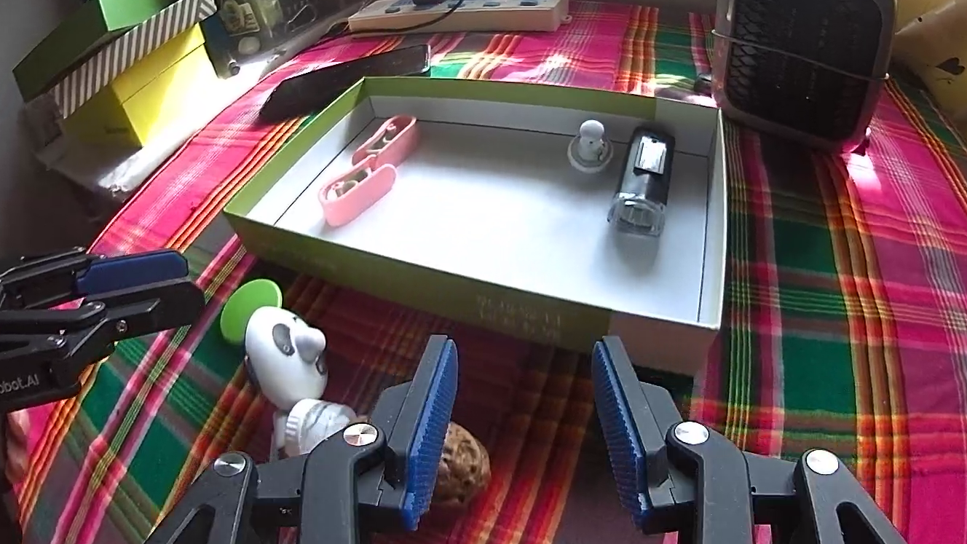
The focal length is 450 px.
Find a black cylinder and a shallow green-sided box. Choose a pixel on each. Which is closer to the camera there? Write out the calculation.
Black cylinder: pixel (644, 184), depth ≈ 20.6 cm
Shallow green-sided box: pixel (596, 315), depth ≈ 14.9 cm
Comparison: 14.9 < 20.6
Answer: shallow green-sided box
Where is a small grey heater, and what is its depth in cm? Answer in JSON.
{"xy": [804, 38], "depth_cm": 20.6}
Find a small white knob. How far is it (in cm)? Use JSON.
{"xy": [589, 144], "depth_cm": 23.4}
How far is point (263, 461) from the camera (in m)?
0.146
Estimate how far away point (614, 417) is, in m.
0.091
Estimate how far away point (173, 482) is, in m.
0.135
